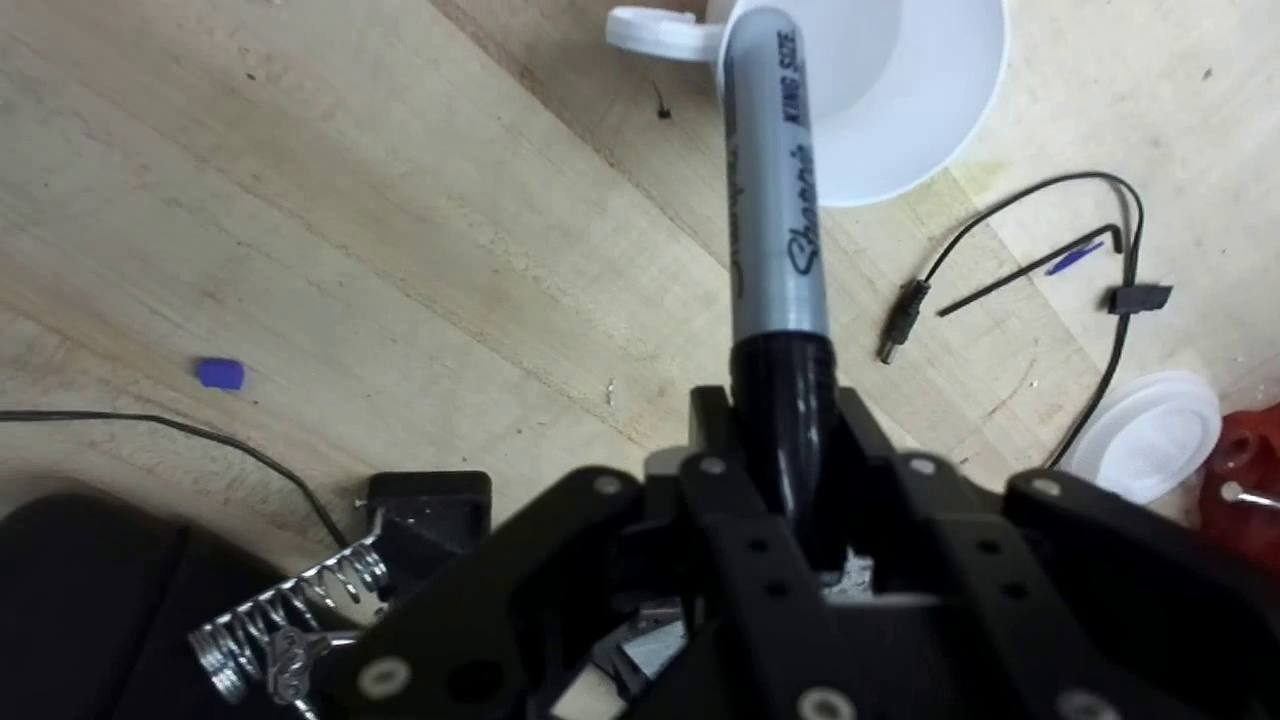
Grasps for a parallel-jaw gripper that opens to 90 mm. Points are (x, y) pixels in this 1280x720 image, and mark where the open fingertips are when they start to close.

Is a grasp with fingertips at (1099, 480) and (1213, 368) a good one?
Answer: Yes

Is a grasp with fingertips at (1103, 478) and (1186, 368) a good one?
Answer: Yes

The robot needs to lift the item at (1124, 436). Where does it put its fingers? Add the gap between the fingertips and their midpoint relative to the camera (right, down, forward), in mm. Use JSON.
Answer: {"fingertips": [[1083, 478], [1220, 368]], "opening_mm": 90, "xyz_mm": [280, 35, 408]}

